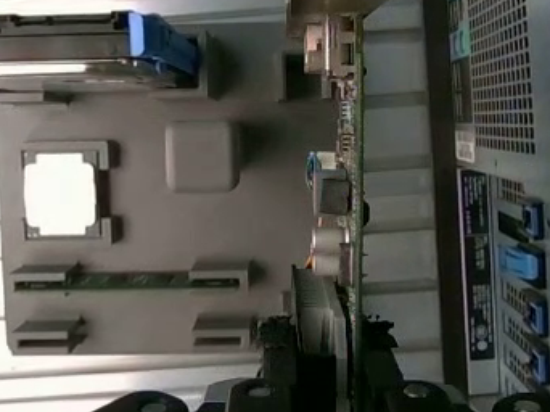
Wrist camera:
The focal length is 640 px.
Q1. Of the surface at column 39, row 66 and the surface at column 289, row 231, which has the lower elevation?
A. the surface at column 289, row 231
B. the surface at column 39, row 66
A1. A.

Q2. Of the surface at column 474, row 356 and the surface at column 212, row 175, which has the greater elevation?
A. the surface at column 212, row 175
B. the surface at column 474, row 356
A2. A.

